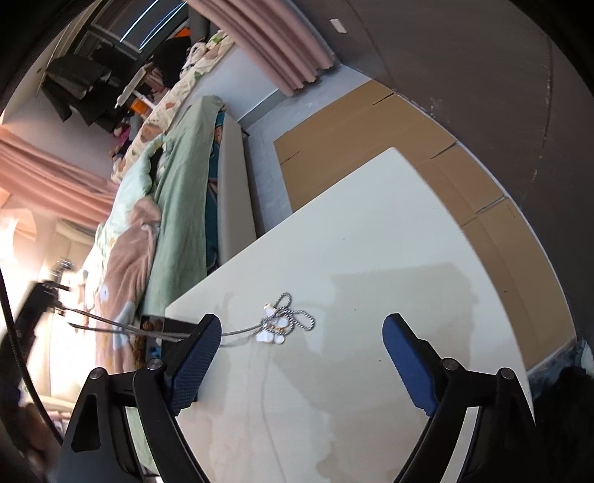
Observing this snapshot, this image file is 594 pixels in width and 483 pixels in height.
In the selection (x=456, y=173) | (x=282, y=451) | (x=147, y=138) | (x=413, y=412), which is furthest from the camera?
(x=147, y=138)

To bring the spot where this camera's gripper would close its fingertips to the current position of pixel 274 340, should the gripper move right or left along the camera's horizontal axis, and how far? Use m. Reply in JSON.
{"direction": "left", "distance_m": 0.026}

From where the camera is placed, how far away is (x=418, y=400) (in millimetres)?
66

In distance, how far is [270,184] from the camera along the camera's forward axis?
1061 mm

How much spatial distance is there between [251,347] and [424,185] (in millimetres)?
231

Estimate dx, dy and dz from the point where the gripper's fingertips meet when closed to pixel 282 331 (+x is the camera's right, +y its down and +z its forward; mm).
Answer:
(-18, 36, 82)

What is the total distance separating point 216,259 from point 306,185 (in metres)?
0.50

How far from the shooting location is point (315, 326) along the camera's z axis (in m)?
0.20

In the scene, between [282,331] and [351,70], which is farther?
[351,70]

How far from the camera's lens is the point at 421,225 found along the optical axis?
16.4 centimetres

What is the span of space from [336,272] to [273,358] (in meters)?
0.10

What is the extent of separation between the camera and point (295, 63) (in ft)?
3.33

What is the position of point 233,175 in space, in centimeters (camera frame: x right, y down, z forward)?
(-28.1, -33.9, 89.8)

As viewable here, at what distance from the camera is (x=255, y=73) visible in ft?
3.75

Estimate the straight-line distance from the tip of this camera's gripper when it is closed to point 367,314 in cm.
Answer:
6.7

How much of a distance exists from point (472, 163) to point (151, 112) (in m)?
1.97

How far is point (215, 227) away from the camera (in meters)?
0.67

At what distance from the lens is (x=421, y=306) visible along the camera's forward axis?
14.7cm

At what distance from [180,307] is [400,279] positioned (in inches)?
13.11

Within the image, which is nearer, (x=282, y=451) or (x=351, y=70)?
(x=282, y=451)

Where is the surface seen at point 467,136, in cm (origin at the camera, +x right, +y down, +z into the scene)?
(52.2, -37.3, 49.6)

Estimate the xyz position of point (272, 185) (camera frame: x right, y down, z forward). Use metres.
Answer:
(-0.132, -0.330, 1.043)

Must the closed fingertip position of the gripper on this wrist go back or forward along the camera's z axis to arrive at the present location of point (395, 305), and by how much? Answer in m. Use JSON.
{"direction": "forward", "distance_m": 0.031}

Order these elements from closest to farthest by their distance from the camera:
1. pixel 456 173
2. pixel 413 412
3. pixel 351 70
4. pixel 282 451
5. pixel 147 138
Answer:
pixel 413 412, pixel 282 451, pixel 456 173, pixel 351 70, pixel 147 138

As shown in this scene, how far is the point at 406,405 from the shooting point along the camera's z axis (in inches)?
4.98

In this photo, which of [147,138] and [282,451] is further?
[147,138]

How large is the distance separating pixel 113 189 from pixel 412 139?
7.062ft
